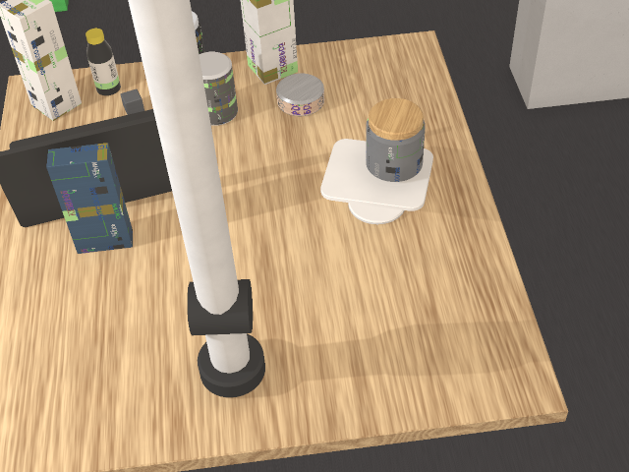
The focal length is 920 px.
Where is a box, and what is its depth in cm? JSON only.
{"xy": [90, 197], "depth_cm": 134.3}
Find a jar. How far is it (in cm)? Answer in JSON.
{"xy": [394, 140], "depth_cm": 133.9}
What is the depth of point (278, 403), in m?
1.238
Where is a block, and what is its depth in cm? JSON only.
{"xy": [132, 101], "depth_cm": 162.4}
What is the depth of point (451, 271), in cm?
137.7
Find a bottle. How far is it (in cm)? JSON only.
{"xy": [101, 63], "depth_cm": 163.1}
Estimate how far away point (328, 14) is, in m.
3.094
